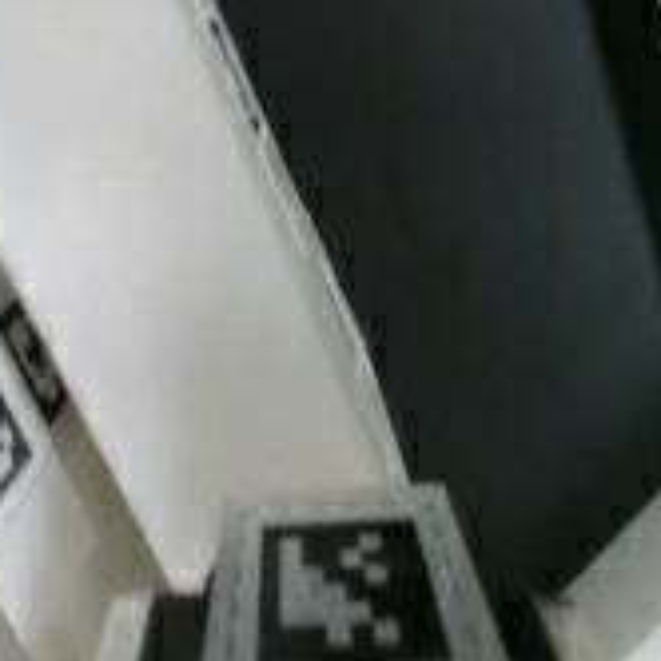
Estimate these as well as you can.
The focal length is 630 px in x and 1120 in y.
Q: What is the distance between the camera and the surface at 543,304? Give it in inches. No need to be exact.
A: approx. 8 in
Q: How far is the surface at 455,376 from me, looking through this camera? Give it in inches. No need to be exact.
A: approx. 8 in
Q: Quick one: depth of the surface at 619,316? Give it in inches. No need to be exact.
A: approx. 8 in
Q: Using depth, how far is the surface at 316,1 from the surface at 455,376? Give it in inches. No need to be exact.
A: approx. 3 in
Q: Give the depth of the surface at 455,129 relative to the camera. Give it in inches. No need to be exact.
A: approx. 7 in
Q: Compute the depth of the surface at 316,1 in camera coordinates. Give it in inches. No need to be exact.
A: approx. 7 in
